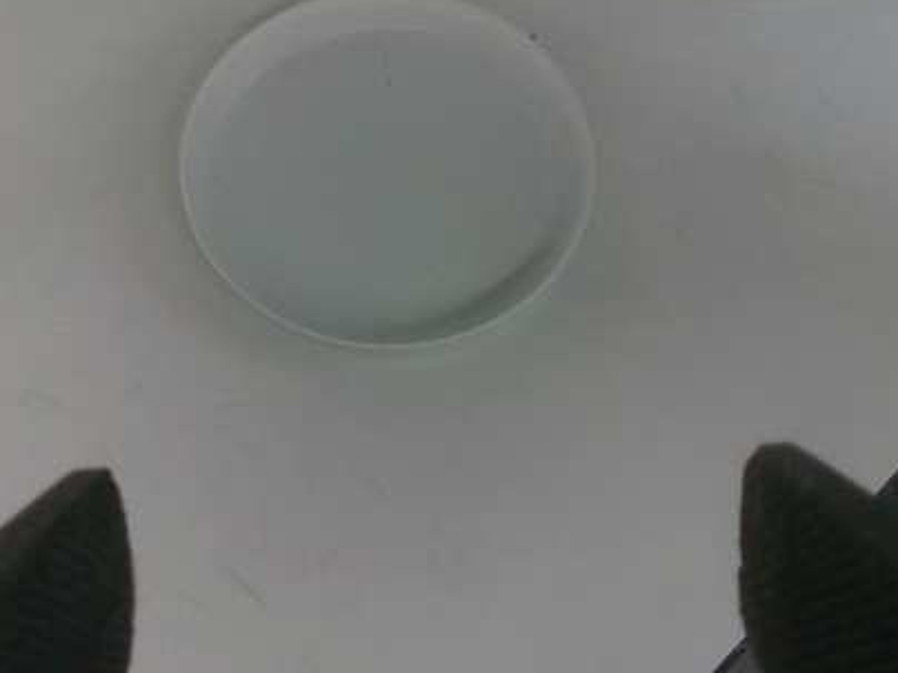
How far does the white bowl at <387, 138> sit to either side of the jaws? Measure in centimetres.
Left 1.3 cm
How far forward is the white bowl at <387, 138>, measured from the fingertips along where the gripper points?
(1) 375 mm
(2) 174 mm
1
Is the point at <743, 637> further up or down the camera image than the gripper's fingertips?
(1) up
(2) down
2
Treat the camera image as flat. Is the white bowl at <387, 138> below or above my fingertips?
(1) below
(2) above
2
